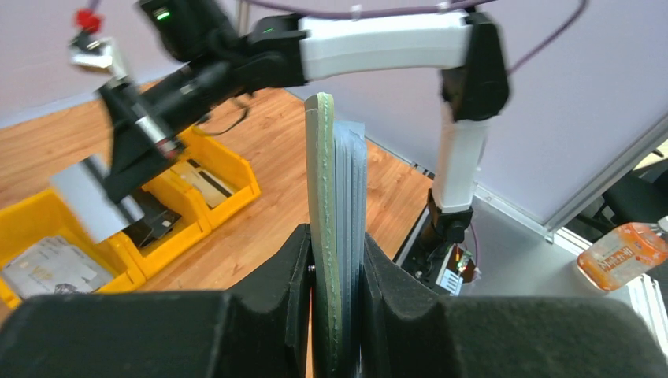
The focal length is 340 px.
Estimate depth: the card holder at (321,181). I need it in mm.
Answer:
98
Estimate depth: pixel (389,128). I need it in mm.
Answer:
962
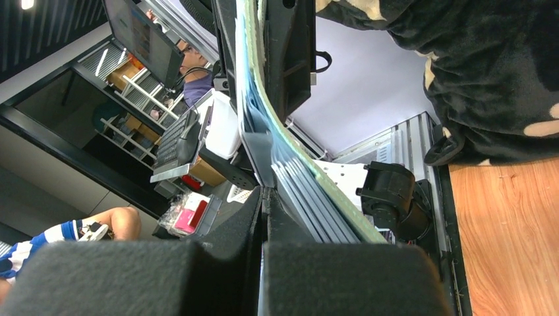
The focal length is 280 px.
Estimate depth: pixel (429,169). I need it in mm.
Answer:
555
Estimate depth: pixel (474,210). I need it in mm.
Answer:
440
